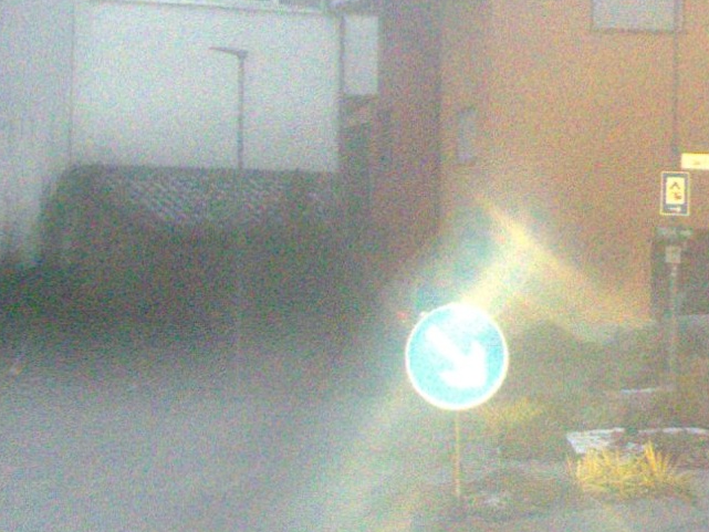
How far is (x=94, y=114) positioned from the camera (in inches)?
2396

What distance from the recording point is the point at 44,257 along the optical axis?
206 feet

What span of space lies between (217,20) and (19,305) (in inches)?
228

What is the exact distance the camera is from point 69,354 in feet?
200

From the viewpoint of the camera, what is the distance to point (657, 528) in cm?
2176

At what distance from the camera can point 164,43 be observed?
61141 mm

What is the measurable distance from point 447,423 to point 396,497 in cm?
53

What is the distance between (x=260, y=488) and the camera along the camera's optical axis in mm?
21820

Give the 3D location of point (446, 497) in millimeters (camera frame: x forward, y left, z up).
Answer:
(21854, -527, -1322)

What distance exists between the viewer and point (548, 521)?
21790 mm

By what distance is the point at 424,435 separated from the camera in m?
21.8

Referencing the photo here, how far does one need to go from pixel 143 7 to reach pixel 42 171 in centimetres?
374

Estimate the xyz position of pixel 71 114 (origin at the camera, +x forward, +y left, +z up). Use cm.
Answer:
(6214, 459, 245)

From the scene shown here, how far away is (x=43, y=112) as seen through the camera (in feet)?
207

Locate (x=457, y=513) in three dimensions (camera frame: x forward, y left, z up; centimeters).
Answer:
(2183, -59, -142)
